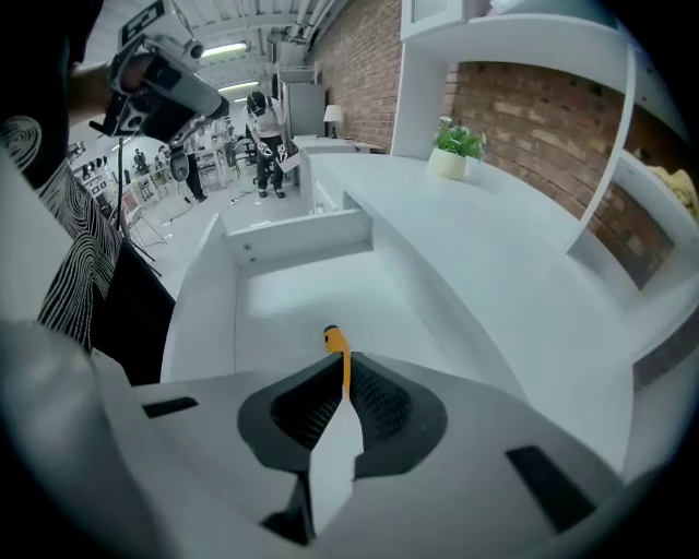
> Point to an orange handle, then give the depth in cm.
x=334, y=340, 20.1 cm
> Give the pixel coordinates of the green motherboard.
can't see any green motherboard
